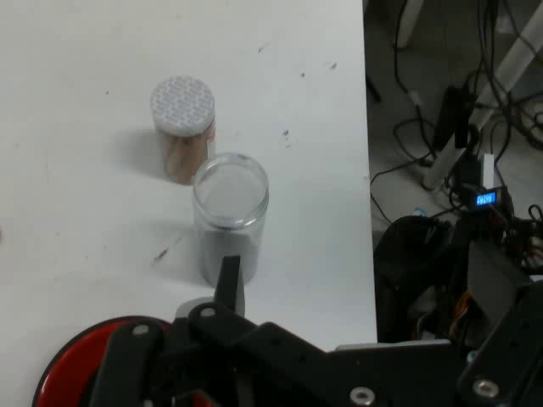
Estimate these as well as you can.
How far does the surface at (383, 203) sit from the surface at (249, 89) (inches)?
26.0 inches

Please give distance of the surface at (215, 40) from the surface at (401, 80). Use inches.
33.1 inches

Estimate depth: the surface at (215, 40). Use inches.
28.2 inches

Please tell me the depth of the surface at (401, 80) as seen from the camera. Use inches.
56.1 inches

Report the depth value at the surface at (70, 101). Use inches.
25.5 inches

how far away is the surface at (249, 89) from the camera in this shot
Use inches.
26.9 inches

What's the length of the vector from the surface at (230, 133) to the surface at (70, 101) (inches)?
8.0 inches

